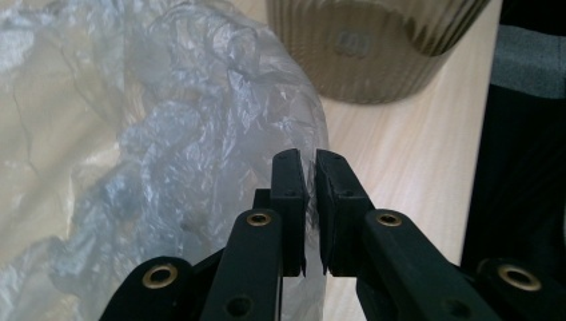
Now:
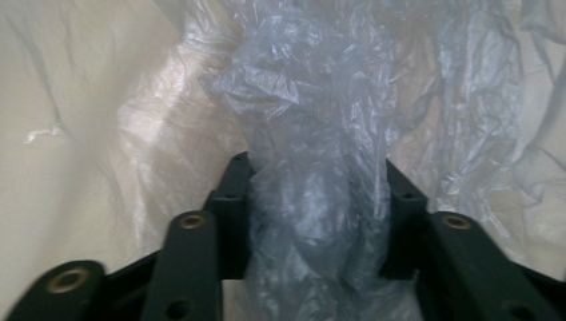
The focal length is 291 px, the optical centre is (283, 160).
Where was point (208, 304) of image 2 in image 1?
on the gripper
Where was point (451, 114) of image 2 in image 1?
hidden
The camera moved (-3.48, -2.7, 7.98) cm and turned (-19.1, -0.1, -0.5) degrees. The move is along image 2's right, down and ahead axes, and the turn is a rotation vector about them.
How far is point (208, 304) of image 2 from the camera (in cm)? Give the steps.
Match in image 1: it moves with the camera, so can't triangulate
Depth ≈ 4.9 cm
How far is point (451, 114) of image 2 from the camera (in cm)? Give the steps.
Match in image 1: hidden, so can't triangulate
Depth ≈ 15.6 cm
